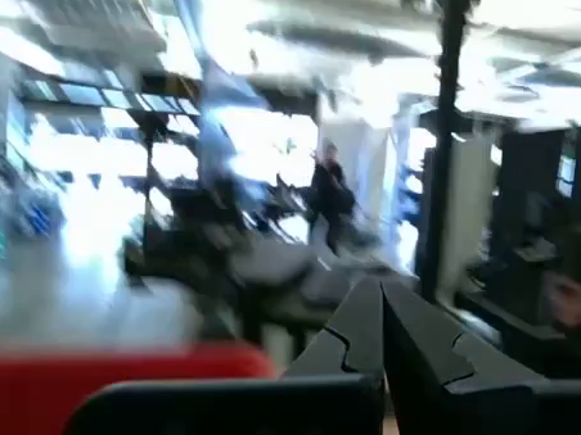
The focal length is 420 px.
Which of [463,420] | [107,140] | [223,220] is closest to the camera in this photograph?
[463,420]

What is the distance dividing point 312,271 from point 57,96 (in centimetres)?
448.7

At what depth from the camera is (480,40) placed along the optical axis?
3.86 m

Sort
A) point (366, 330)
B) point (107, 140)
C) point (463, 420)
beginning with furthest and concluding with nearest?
point (107, 140) → point (366, 330) → point (463, 420)

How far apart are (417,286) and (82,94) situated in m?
4.95

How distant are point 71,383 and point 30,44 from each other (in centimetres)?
528.1

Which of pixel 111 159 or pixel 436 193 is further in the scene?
pixel 111 159

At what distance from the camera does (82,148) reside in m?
4.82

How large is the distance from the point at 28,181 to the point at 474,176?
4.62 m

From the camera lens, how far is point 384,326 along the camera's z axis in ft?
0.27

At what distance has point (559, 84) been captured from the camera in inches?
158.04

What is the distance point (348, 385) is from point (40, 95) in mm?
5534

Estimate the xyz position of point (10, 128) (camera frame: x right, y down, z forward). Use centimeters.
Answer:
(-289.3, -92.7, 470.0)

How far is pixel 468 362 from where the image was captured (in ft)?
0.20

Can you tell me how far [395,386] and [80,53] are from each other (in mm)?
5489

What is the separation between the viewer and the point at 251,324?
1.06m

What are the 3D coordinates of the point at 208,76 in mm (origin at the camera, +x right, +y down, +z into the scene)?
(-210, -371, 1123)

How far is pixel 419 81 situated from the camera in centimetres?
436.5

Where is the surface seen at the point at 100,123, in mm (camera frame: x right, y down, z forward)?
(-2050, -1027, 4816)

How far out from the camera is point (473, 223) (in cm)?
379.9

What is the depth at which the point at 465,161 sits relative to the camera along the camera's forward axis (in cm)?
383.5

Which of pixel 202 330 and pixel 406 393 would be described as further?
pixel 202 330

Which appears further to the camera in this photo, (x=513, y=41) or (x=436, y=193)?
(x=513, y=41)
